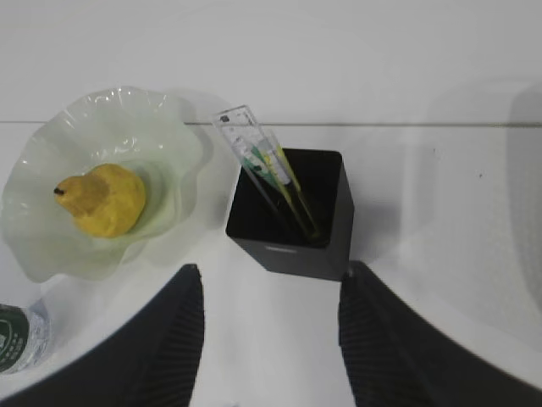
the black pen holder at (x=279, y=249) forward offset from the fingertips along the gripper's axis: 14.7 centimeters.
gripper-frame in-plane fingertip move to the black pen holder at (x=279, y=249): Right: 1.1 centimeters and down: 8.7 centimeters.
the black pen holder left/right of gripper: Right.
